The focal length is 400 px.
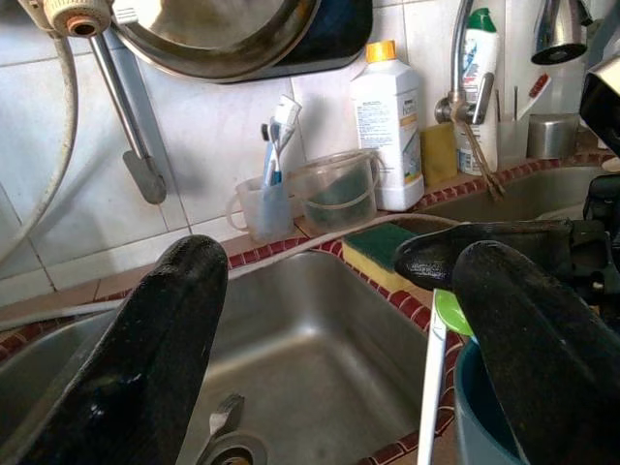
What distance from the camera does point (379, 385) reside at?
0.45m

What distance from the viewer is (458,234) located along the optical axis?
0.16m

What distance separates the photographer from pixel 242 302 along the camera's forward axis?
1.743 ft

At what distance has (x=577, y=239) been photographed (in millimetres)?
156

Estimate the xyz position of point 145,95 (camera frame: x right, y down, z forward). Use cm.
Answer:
(-21.2, -17.3, 49.6)

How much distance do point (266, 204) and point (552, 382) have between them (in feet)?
1.58

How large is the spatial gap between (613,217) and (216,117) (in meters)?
0.48

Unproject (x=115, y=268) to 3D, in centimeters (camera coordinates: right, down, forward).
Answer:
(-27.6, 5.5, 54.8)

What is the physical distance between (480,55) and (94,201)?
0.60m

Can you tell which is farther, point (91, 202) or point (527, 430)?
point (91, 202)

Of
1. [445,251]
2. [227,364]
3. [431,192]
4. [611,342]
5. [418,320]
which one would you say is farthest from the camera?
[431,192]

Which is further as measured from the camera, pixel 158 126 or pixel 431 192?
pixel 431 192

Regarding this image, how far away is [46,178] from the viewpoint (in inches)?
19.03

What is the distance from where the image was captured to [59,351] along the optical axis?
452 mm

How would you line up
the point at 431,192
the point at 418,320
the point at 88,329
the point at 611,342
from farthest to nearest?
the point at 431,192 > the point at 88,329 > the point at 418,320 > the point at 611,342

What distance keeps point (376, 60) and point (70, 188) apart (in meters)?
0.44

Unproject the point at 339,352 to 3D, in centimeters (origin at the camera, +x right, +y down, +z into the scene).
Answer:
(3.9, 16.7, 53.0)

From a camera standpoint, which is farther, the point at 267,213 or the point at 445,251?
the point at 267,213

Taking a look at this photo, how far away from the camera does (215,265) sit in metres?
0.10

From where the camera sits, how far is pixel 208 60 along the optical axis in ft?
1.51

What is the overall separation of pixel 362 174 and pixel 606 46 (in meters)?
0.52

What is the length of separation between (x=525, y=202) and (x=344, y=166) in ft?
1.24

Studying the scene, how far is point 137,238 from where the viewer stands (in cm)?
54.7
